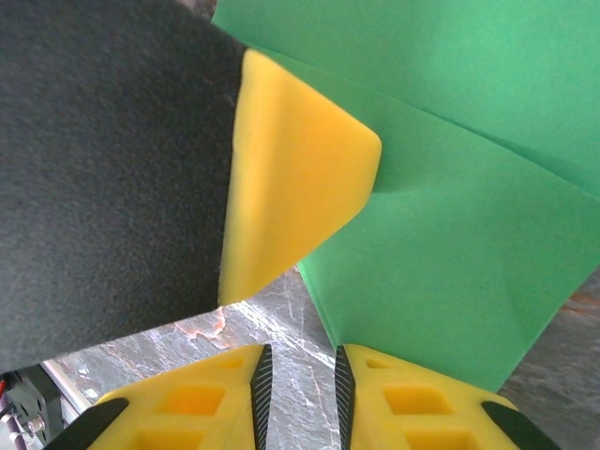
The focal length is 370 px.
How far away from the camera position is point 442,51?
0.065m

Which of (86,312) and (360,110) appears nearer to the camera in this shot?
(86,312)

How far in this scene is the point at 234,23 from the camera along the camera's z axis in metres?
0.089

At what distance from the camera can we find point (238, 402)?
62 millimetres

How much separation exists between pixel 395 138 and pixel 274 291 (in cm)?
5.5

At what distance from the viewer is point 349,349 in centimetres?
8.4

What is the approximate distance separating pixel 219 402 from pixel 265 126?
0.052m

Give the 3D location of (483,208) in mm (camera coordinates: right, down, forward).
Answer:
(33, -2, 67)

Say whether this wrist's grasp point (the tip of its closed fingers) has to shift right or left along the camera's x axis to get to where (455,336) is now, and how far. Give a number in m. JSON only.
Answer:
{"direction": "right", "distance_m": 0.031}

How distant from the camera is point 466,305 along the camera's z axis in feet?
0.241

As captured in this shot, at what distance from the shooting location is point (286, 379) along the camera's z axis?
112 mm

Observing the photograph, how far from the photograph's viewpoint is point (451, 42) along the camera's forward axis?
64 millimetres

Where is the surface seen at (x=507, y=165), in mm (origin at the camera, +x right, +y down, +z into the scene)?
(35, -10, 63)

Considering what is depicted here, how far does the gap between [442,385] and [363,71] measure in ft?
0.206

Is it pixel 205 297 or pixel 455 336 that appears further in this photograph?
pixel 455 336

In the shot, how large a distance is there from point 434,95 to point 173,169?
0.049 metres

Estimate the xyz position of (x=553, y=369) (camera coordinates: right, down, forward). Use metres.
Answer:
(0.046, 0.027, 0.067)

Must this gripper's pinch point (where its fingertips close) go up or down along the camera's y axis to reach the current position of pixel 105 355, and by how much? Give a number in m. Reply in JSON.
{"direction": "down", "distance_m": 0.035}

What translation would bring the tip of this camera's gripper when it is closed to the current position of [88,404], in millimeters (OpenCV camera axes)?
(-137, 80, 136)

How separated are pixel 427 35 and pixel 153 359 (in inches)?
6.32

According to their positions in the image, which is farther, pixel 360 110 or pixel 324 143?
pixel 360 110

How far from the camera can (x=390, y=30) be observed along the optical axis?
0.226 ft

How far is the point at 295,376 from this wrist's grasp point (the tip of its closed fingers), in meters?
0.019

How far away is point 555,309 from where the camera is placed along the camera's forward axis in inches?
2.54
